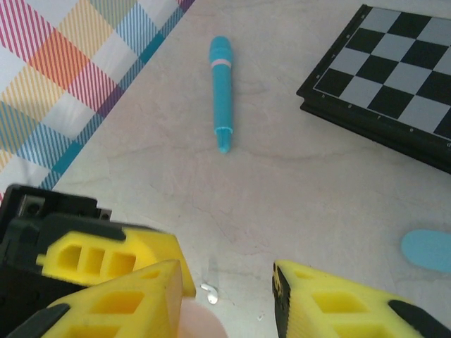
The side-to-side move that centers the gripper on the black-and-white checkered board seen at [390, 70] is 222 millimeters right.
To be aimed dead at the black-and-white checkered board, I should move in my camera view up.
